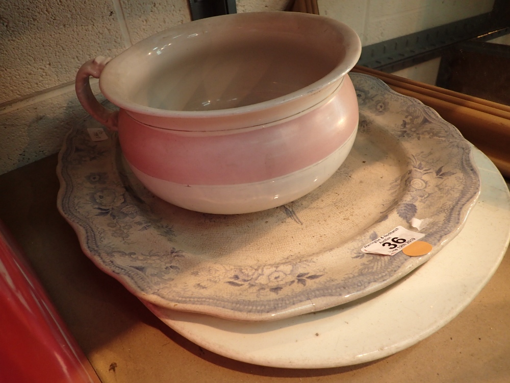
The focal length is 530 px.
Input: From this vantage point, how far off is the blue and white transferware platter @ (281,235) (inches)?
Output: 20.0
